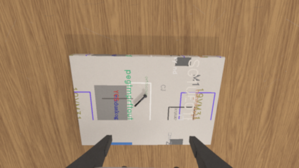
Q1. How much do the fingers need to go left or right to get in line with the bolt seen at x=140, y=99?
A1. Left: 15 mm.

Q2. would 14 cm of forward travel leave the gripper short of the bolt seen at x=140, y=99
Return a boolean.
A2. False

